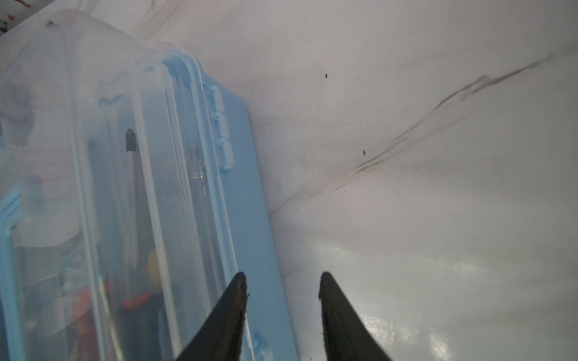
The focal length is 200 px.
Order the point at (498,227) and the point at (306,38) by distance to the camera: which is closest? -> the point at (498,227)
If I'm looking through this camera, how far away is the point at (293,332)? -> 18.0 cm
Estimate the distance between the camera and the point at (406,316). -> 14.6 cm
Tell me how far into the scene the point at (267,103) sits, measured from the camera. -> 18.6 cm
what is distance of the point at (421,127) to the camera -> 14.1 cm
Not the pixel distance, the real one: how far is the point at (306,38) from the point at (267,103)? -> 6.0 cm
